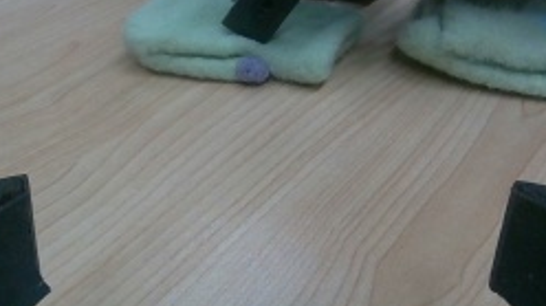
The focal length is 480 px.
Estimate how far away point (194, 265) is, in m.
0.156
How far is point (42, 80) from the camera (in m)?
0.253
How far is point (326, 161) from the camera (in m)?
0.189
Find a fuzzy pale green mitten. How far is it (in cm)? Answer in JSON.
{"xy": [179, 40], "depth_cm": 23.1}
